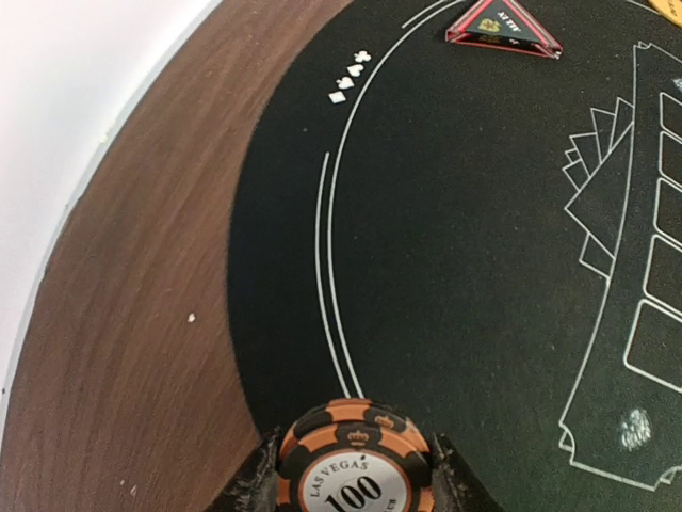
| closer to viewer the point at x=321, y=93 vs the point at x=307, y=403 | the point at x=307, y=403 |
| depth reading for the point at x=167, y=193 | 18.5 cm |
| distance from camera to the point at x=346, y=410 | 8.2 cm |
| the point at x=242, y=283 depth estimate | 16.2 cm |
| the point at x=372, y=123 depth estimate | 17.1 cm |
| the point at x=329, y=133 depth value | 17.3 cm |
